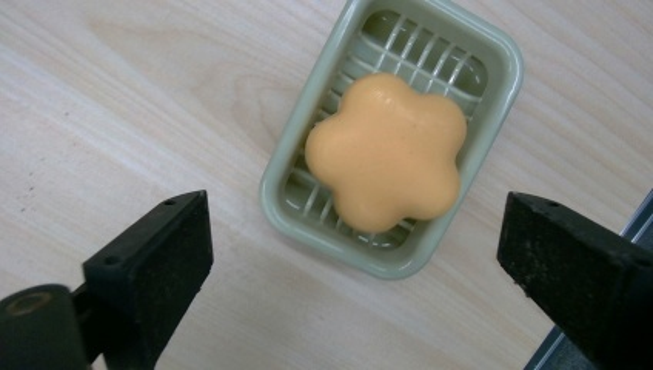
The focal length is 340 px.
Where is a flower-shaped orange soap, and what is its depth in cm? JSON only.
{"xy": [388, 151], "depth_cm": 12.6}
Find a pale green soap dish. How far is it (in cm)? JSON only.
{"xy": [307, 108], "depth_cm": 15.4}
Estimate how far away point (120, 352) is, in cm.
6.2
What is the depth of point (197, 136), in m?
0.17
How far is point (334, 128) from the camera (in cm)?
12.7
